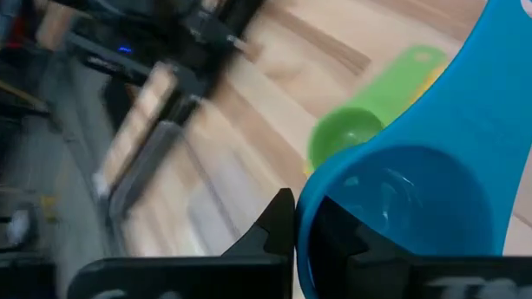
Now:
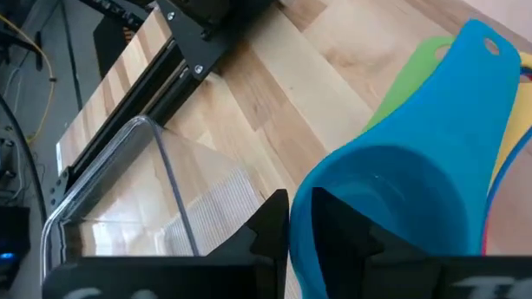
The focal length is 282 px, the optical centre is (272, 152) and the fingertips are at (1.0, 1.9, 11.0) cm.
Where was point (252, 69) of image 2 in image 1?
[229, 92]
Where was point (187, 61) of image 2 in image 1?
[185, 92]
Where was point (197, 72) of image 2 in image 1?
[193, 99]
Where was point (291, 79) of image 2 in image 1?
[251, 93]
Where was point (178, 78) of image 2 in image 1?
[179, 105]
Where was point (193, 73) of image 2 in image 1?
[191, 100]
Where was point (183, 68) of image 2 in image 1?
[182, 99]
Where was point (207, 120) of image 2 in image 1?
[204, 129]
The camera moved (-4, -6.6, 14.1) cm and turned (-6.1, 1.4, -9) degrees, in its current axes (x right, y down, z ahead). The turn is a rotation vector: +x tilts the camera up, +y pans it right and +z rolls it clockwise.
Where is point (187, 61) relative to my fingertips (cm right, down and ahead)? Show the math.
In image 1: (185, 92)
Lens distortion: small, but the parallax is too slight for a reliable depth
Depth ≈ 29.5 cm
Right of the camera = (x - centre x) · depth / focal length = (187 - 272) · 29.5 / 282 = -8.9 cm
Down from the camera = (y - centre y) · depth / focal length = (61 - 152) · 29.5 / 282 = -9.5 cm
From the fingertips = (right, down, depth) - fingertips = (-8.9, -9.5, 29.5) - (1.0, 1.9, 11.0) = (-9.9, -11.4, 18.5) cm
Would the fingertips close on that exact spot? no
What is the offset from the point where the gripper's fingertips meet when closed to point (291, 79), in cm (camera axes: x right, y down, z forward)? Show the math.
In image 1: (251, 93)
Lens distortion: small
Without the rotation = (251, 93) rotated by (6.1, -1.4, 9) degrees = (256, 58)
Parallax in x = 256 - 291 = -35 px
Pixels from centre = 256 - 272 = -16 px
Depth = (focal length · move right - pixels from centre · move ahead) / parallax = (282 · (-4) - (-16) · 14.1) / (-35) = (-1128 - (-225.6)) / (-35) = -902.4 / (-35) = 25.8 cm
Right of the camera = (x - centre x) · depth / focal length = (291 - 272) · 25.8 / 282 = 1.7 cm
Down from the camera = (y - centre y) · depth / focal length = (79 - 152) · 25.8 / 282 = -6.7 cm
From the fingertips = (right, down, depth) - fingertips = (1.7, -6.7, 25.8) - (1.0, 1.9, 11.0) = (0.7, -8.6, 14.8) cm
Would the fingertips close on that exact spot? no
